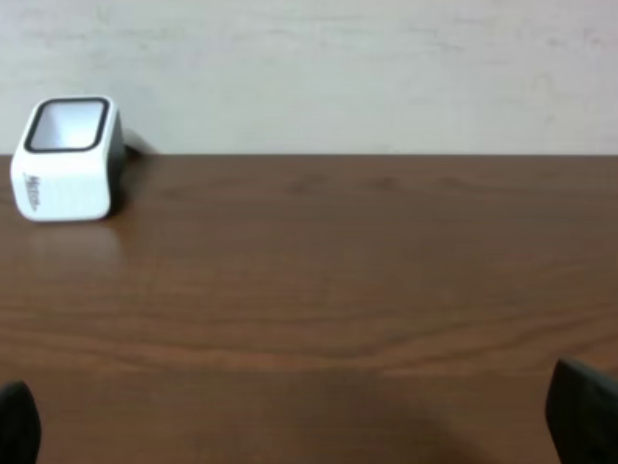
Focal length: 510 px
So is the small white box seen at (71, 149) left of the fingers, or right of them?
left
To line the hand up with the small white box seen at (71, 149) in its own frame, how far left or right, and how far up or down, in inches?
7.6 inches to the left, 2.0 inches down
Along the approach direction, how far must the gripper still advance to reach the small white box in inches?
~14.8 inches
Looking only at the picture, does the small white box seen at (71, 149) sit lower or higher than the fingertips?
higher
